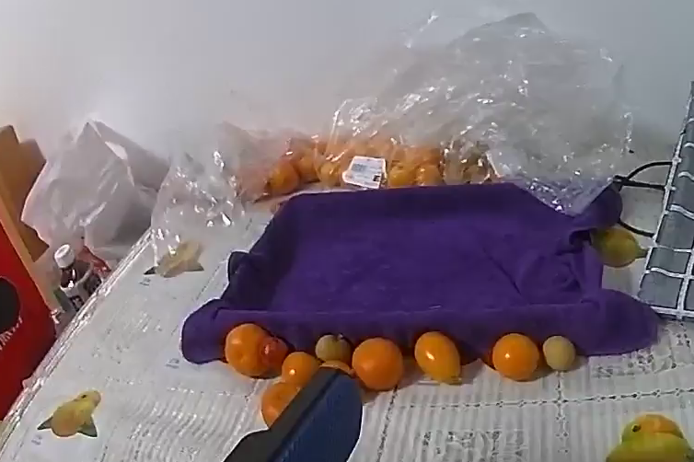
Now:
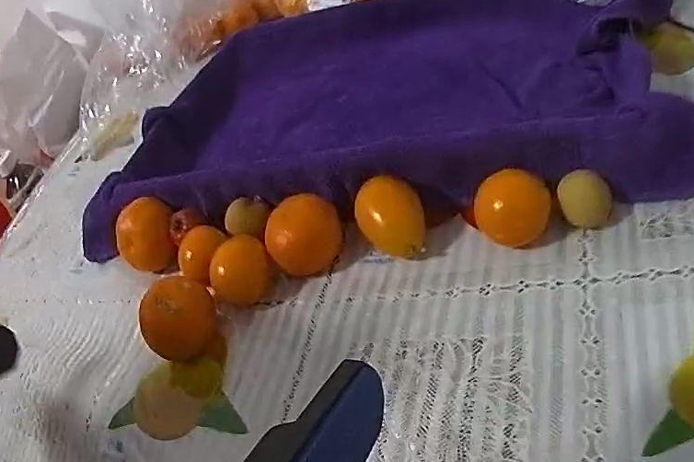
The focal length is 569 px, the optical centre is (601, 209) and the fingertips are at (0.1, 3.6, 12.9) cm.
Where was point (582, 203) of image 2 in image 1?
[558, 356]
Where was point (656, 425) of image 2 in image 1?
out of view
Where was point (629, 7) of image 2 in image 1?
[591, 221]
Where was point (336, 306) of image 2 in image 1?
[402, 410]
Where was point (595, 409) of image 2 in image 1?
out of view
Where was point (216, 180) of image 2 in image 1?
[307, 321]
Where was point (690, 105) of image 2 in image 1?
[627, 296]
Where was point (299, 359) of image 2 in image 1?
[380, 442]
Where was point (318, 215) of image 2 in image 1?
[388, 352]
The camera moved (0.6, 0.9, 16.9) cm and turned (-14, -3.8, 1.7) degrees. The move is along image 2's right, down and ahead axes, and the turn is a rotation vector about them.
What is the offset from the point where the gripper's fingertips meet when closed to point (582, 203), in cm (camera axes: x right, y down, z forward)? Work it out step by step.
Match in image 1: (558, 356)
Lens distortion: too large to triangulate
Depth by eye ≈ 24.4 cm
Right of the camera = (x − centre x) × depth ÷ focal length = (582 − 601) × 24.4 ÷ 569 = -0.8 cm
Down from the camera = (y − centre y) × depth ÷ focal length = (203 − 209) × 24.4 ÷ 569 = -0.3 cm
From the fingertips = (right, down, depth) − fingertips = (-0.8, -0.3, 24.4) − (0.1, 3.6, 12.9) = (-0.9, -3.9, 11.5) cm
Between the fingers? no
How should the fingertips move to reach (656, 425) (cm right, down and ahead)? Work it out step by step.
Match in image 1: out of view, so can't triangulate
Depth by eye ≈ 18.0 cm
Right of the camera ≈ 1.9 cm
Down from the camera ≈ 7.2 cm
From the fingertips = (right, down, depth) − fingertips = (1.9, 7.2, 18.0) − (0.1, 3.6, 12.9) = (1.8, 3.6, 5.1) cm
Between the fingers? no
